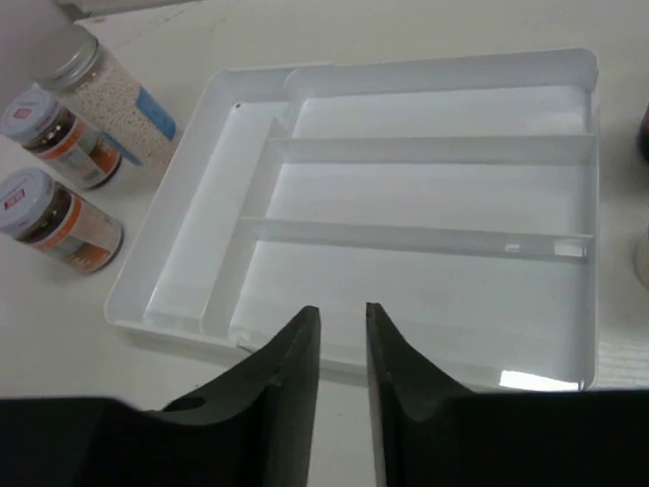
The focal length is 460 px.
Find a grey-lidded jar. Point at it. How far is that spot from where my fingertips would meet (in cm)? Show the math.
Where the fingertips would meet: pixel (342, 314), depth ≈ 14.9 cm
Grey-lidded jar: pixel (71, 65), depth ≈ 34.3 cm
Ahead = object depth - fingertip depth = 34.3 - 14.9 = 19.4 cm
Right of the fingertips ≈ -21.3 cm
Down from the fingertips ≈ -16.4 cm
Distance = √(ahead² + right² + down²) = √(19.4² + (-21.3)² + (-16.4)²) = 33.2 cm
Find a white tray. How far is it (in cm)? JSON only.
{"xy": [427, 188], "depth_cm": 37.0}
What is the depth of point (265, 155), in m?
0.406
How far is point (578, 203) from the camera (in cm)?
32.6
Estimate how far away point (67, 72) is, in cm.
34.4
